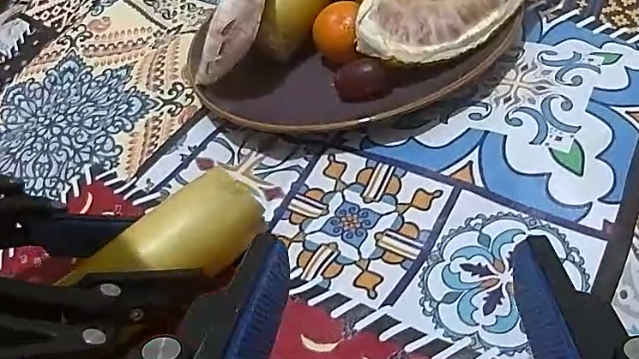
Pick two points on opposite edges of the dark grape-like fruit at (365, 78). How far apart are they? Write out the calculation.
Physical span ≈ 2.7 cm
Opposite edges: (335, 86), (390, 72)
Span in pixels = √((390 - 335)² + (86 - 72)²) = 57 px
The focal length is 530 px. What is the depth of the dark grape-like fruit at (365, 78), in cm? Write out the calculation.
Distance from the camera = focal length · physical span / span in pixels = 530 · 2.7 / 57 = 25.1 cm
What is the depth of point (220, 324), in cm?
8.5
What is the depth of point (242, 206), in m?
0.199
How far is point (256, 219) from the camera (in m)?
0.202
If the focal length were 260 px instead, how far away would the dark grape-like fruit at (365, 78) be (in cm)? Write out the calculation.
Distance from the camera = focal length · physical span / span in pixels = 260 · 2.7 / 57 = 12.3 cm
